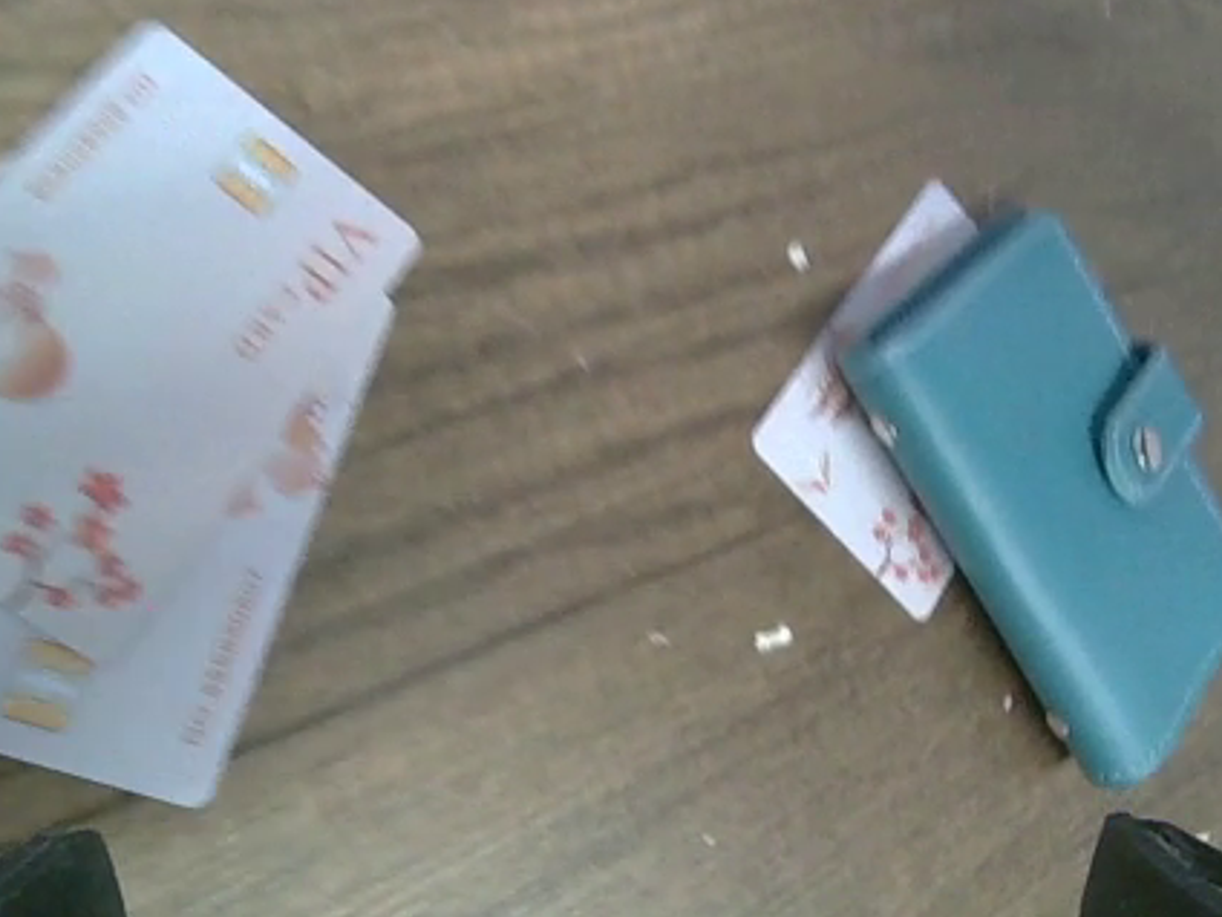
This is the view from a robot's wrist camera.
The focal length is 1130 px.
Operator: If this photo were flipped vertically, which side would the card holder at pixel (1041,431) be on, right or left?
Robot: right
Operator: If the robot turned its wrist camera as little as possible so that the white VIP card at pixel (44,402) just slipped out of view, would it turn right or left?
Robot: right
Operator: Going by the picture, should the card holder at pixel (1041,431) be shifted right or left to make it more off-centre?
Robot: right
